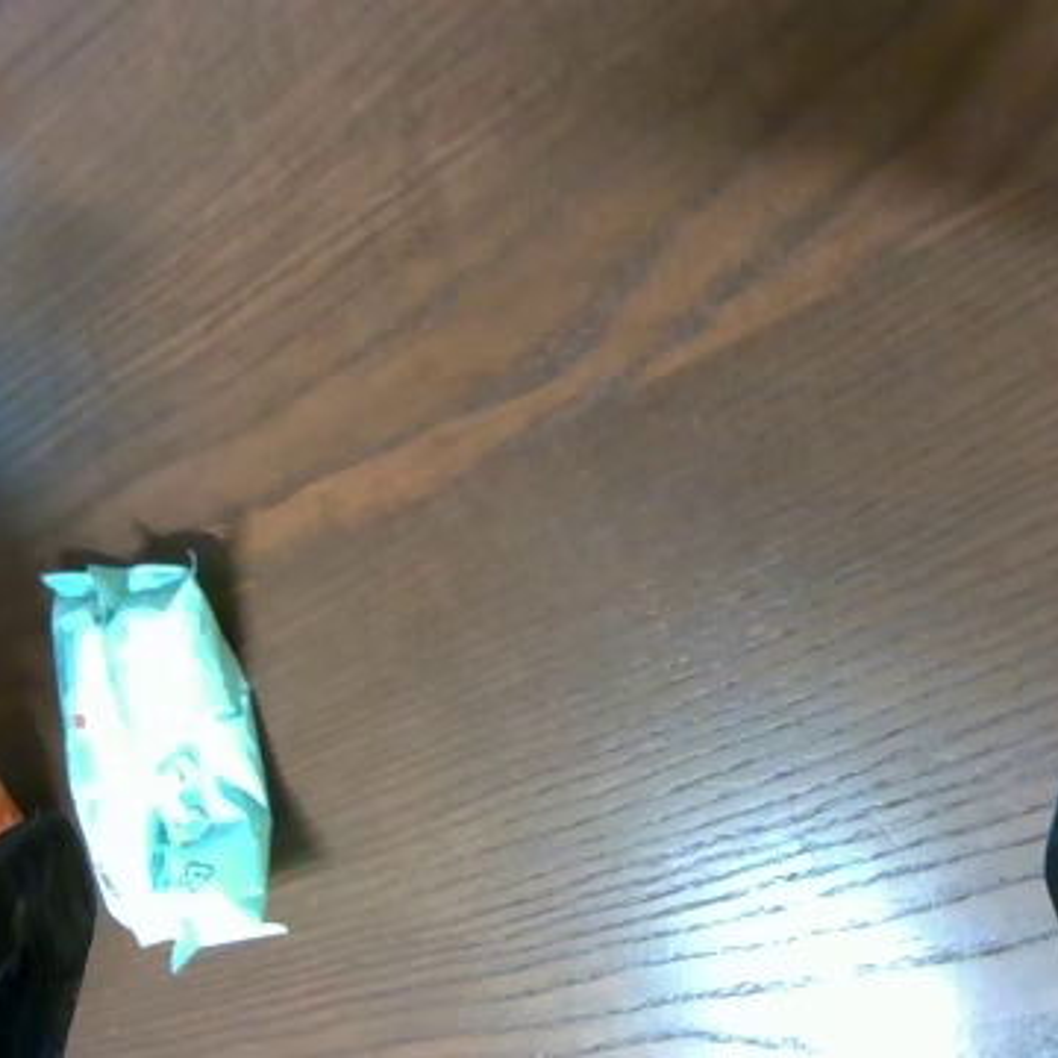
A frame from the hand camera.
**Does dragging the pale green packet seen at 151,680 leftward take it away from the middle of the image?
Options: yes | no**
yes

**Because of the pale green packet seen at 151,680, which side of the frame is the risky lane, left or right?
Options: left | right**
left

